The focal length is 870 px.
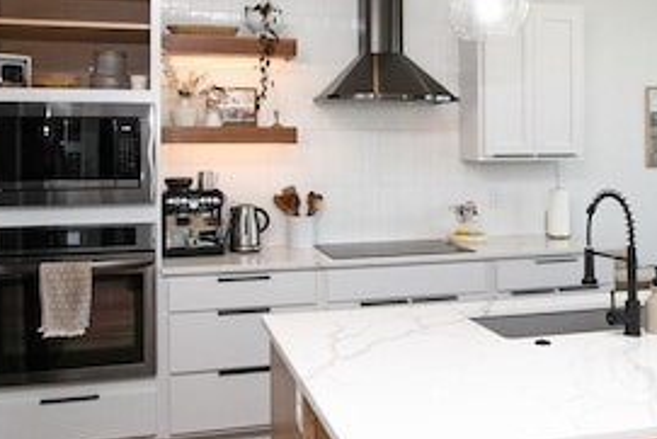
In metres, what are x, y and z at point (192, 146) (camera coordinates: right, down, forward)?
(-0.68, -0.37, 4.65)

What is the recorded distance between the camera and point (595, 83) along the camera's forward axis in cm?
512

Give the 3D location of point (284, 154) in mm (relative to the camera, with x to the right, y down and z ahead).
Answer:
(-216, -350, 4759)

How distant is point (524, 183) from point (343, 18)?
55.7 inches

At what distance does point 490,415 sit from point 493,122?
3.26 metres

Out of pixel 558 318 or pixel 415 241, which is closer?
pixel 558 318

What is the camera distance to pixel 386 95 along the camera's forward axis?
429 centimetres

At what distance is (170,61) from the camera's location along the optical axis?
461 centimetres

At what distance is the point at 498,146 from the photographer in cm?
466

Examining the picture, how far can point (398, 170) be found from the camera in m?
4.88

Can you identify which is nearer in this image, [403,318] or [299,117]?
[403,318]

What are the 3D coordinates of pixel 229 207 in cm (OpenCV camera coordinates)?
(-50, -6, 469)

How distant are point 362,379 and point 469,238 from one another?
290 centimetres

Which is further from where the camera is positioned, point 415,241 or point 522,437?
point 415,241

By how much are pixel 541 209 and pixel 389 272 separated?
1347 mm

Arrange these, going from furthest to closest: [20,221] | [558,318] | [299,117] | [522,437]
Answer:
1. [299,117]
2. [20,221]
3. [558,318]
4. [522,437]

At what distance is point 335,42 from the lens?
15.7 ft

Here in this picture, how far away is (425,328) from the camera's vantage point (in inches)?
94.9

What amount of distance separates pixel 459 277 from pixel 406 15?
1548 millimetres

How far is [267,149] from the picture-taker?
15.5 feet

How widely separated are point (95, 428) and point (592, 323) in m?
2.50

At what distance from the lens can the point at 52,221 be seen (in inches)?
157

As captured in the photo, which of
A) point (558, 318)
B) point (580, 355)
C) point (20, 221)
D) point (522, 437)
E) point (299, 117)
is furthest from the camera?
point (299, 117)
